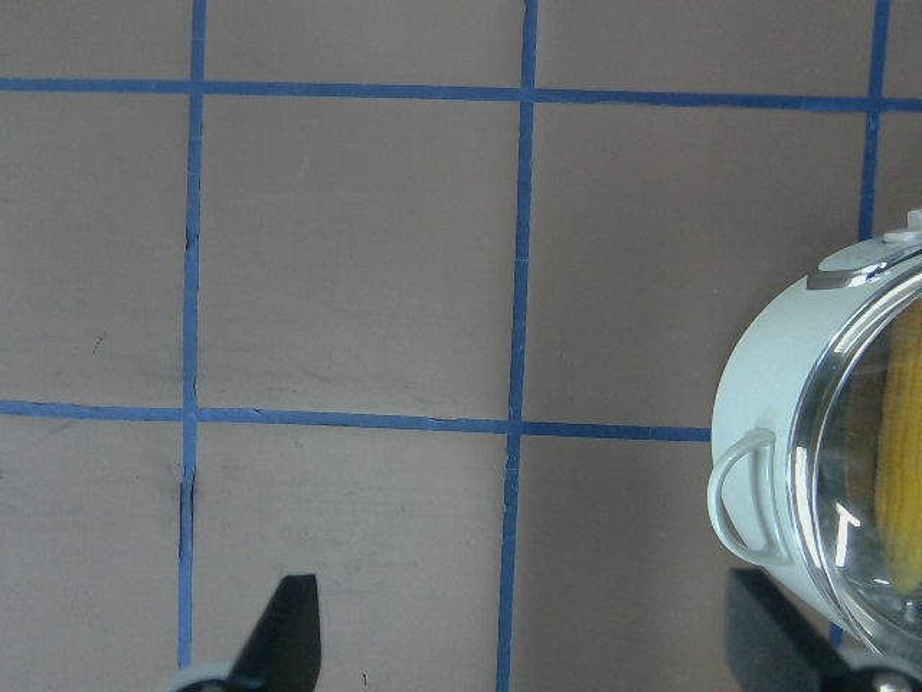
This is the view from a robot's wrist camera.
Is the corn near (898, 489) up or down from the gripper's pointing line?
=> down
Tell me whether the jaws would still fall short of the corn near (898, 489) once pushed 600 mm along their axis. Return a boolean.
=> false
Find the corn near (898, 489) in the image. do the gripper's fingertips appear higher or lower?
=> lower
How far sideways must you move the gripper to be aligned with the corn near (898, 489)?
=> right 248 mm
